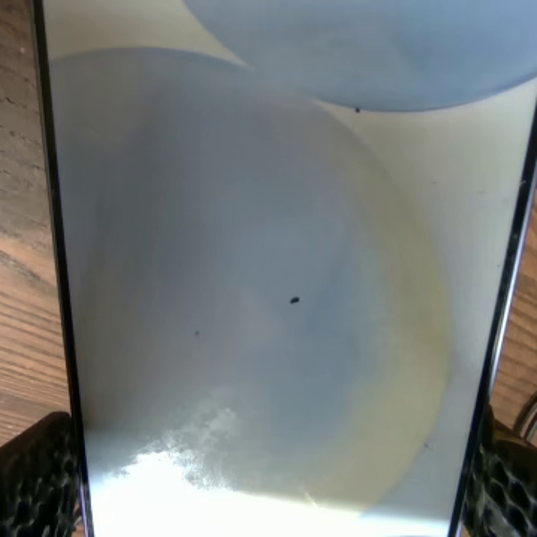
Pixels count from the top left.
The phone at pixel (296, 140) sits 6 centimetres from the gripper's fingertips.
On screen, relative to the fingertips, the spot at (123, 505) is lower.
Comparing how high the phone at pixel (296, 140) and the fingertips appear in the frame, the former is higher.
